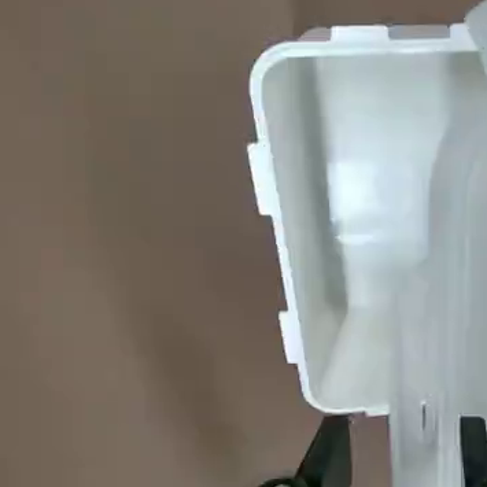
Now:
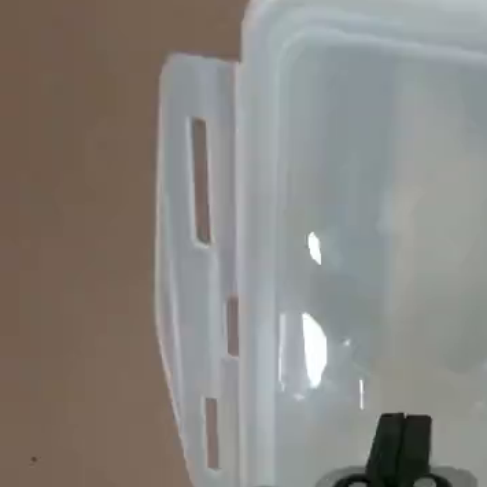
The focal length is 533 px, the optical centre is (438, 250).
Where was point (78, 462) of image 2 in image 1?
[158, 421]
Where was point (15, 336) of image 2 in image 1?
[94, 330]
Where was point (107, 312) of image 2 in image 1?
[159, 299]
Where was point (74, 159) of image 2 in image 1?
[115, 188]
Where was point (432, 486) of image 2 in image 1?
on the gripper
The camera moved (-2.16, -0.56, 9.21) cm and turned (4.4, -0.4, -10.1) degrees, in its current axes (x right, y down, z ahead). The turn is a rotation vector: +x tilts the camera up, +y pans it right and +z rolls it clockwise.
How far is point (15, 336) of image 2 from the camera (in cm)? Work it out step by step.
In image 1: (94, 330)
Lens distortion: small
Corrected for the turn = (94, 330) rotated by (-4.4, 0.4, 10.1) degrees = (83, 310)
Disparity in x = 83 - 15 = 68 px
Pixels from centre = 83 - 438 = -355 px
Depth = (focal length × move right - pixels from centre × move ahead) / disparity = (533 × (-2.16) - (-355) × 9.21) / 68 = (-1151.28 - (-3269.55)) / 68 = 2118.27 / 68 = 31.2 cm
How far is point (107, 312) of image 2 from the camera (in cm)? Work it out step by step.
In image 1: (159, 299)
Lens distortion: small
Corrected for the turn = (159, 299) rotated by (-4.4, 0.4, 10.1) degrees = (154, 290)
Disparity in x = 154 - 107 = 47 px
Pixels from centre = 154 - 438 = -284 px
Depth = (focal length × move right - pixels from centre × move ahead) / disparity = (533 × (-2.16) - (-284) × 9.21) / 47 = (-1151.28 - (-2615.64)) / 47 = 1464.36 / 47 = 31.2 cm
